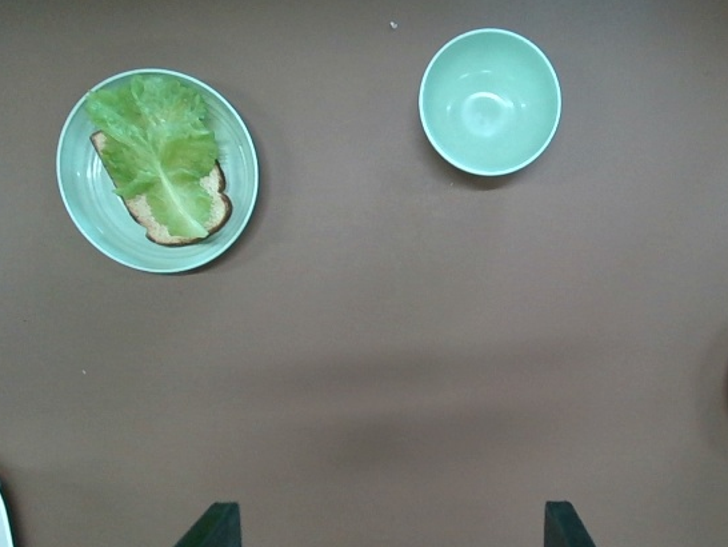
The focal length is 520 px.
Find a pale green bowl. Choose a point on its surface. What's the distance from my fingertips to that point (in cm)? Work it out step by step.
Where the fingertips would meet: at (394, 513), depth ~ 16.4 cm
Pale green bowl: at (490, 88), depth ~ 52.2 cm
Forward = object depth - fingertip depth = 52.2 - 16.4 = 35.8 cm
Right of the fingertips ~ 7.4 cm
Down from the fingertips ~ -29.5 cm
Distance = sqrt(forward**2 + right**2 + down**2) = sqrt(35.8**2 + 7.4**2 + (-29.5)**2) = 47.0 cm
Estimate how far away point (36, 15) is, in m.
0.525
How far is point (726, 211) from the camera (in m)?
0.558
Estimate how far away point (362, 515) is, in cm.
58.6
